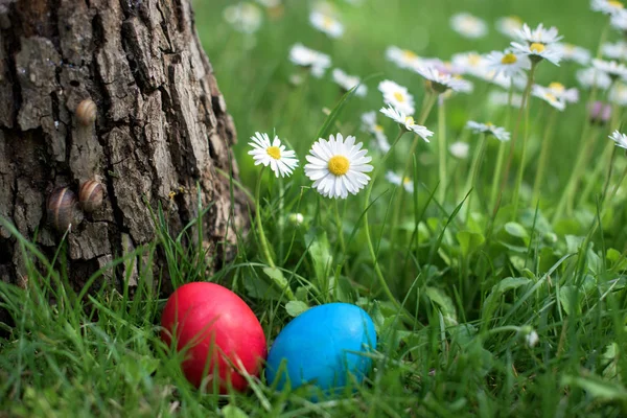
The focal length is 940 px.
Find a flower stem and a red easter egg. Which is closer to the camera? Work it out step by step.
Flower stem: at (513, 139), depth ≈ 54.3 cm
Red easter egg: at (214, 333), depth ≈ 43.3 cm
Comparison: 43.3 < 54.3
Closer: red easter egg
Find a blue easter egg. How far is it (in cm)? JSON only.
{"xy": [323, 348], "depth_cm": 43.4}
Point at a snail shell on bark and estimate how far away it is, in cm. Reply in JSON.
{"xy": [63, 209], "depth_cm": 45.2}
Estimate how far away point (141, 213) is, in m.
0.478
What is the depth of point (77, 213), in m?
0.461
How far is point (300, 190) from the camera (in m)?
0.552
